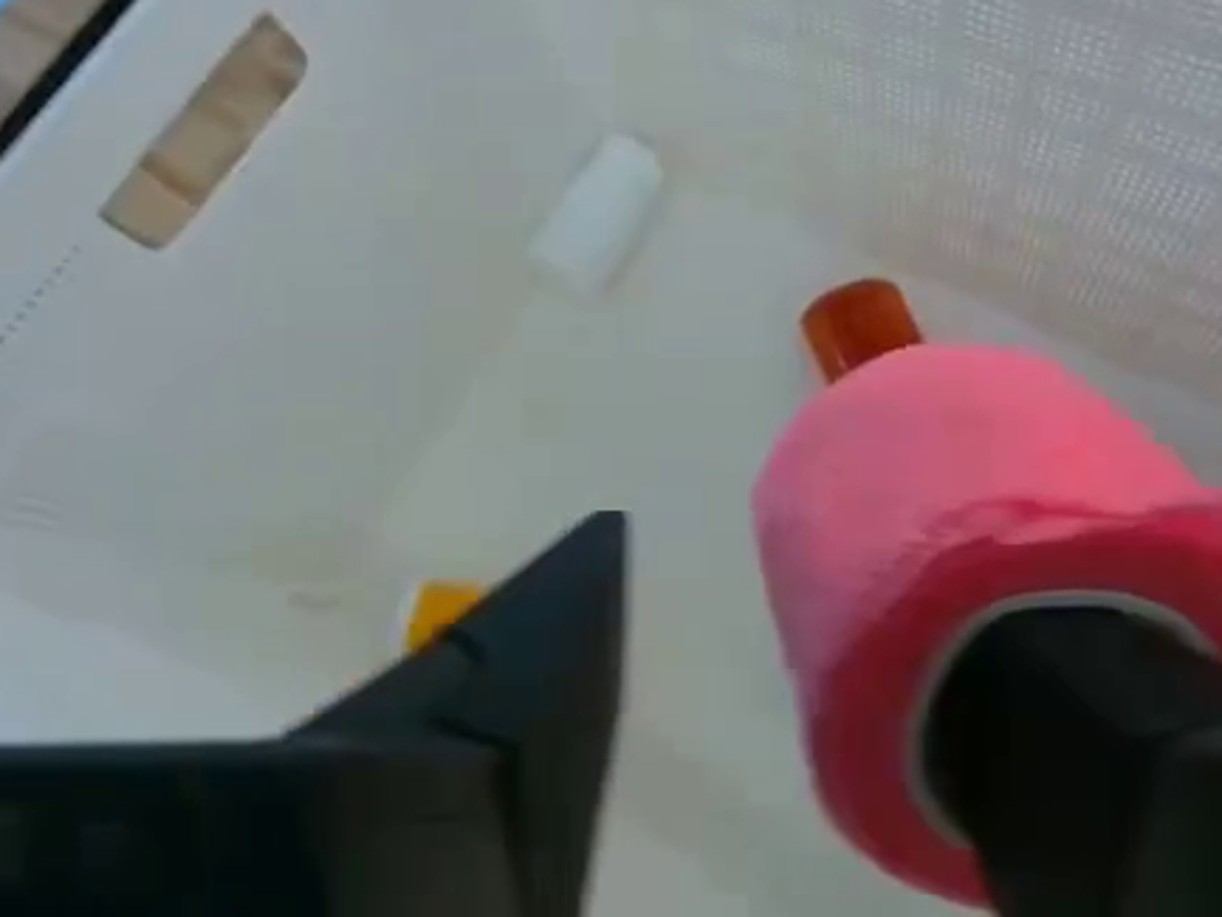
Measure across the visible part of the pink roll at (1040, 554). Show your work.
Physical span ≈ 4.4 cm
Edge pixels: (801, 713), (1177, 464)
Span in pixels = √((1177 - 801)² + (713 - 464)²) = 451 px
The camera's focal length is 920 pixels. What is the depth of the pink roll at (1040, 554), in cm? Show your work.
Distance = focal length × physical span / span in pixels = 920 × 4.4 / 451 = 9.0 cm
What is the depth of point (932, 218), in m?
0.359
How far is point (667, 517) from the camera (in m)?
0.384
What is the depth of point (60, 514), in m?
0.286
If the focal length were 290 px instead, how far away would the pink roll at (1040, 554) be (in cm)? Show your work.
Distance = focal length × physical span / span in pixels = 290 × 4.4 / 451 = 2.8 cm
